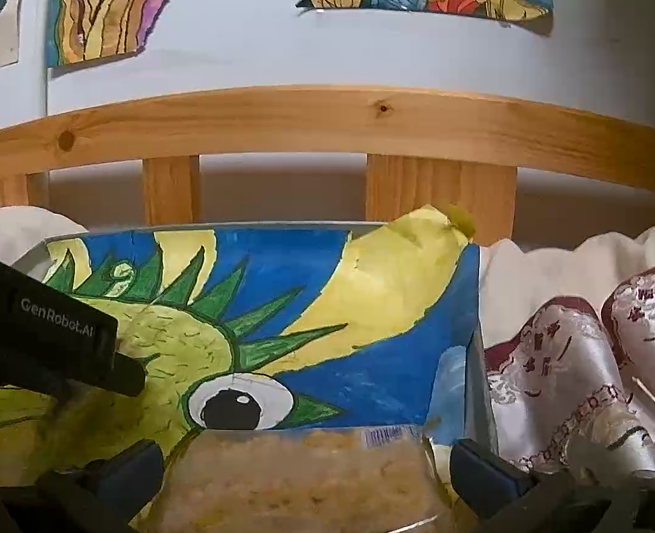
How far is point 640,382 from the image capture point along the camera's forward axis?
0.16 metres

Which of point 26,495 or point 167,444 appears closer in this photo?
point 26,495

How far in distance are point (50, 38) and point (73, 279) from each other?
0.990ft

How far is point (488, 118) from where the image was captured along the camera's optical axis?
1.061ft

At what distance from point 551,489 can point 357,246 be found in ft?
0.79

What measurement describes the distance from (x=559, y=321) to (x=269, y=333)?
161 millimetres

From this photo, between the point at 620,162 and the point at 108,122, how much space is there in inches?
17.11

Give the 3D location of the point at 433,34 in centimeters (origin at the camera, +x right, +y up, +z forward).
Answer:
(9.7, 21.6, 37.7)

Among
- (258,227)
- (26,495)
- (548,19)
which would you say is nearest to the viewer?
(26,495)

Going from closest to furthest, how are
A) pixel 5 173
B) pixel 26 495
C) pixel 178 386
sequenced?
pixel 26 495 < pixel 178 386 < pixel 5 173

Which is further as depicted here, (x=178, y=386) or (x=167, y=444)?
(x=178, y=386)

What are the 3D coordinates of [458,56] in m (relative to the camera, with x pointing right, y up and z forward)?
(0.120, 0.196, 0.378)

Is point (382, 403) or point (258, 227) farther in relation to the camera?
point (258, 227)

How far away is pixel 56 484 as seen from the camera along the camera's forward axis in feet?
0.24

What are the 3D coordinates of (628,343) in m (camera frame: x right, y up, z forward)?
(0.138, -0.030, 0.175)

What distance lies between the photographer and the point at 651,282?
0.611 ft

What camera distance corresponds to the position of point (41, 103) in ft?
1.42

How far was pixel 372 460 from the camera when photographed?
0.15 m

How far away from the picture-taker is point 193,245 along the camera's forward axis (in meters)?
0.34

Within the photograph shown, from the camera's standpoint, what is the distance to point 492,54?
37.3cm

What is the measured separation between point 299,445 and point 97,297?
23.2 centimetres

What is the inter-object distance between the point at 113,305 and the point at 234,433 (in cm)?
18.5

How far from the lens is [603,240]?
26.8cm
